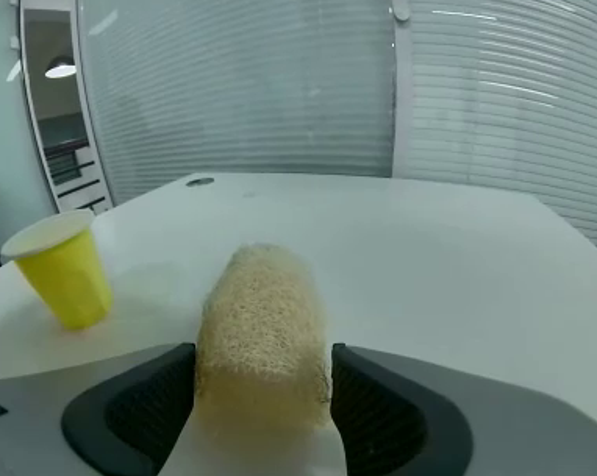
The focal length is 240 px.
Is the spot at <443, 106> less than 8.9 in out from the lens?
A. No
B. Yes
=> A
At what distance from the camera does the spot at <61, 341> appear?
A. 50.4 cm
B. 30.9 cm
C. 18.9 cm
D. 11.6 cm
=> D
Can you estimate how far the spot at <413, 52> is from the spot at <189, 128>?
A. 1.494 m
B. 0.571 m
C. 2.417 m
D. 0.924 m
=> B
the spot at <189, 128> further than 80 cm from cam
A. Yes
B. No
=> B
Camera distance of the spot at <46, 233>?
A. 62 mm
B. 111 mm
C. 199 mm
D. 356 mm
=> B
